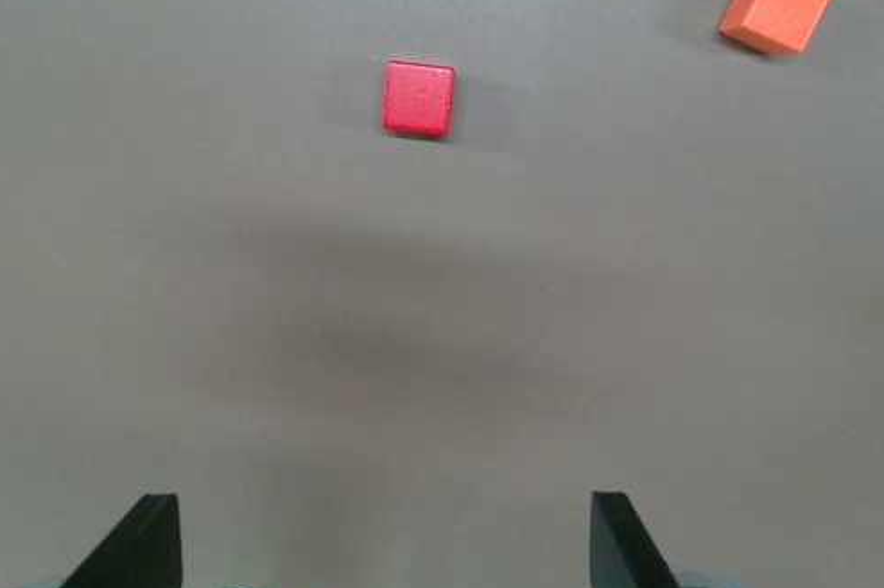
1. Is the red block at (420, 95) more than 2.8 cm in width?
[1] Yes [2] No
[1]
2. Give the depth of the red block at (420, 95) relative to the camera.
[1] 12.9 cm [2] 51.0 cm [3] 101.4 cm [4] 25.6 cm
[2]
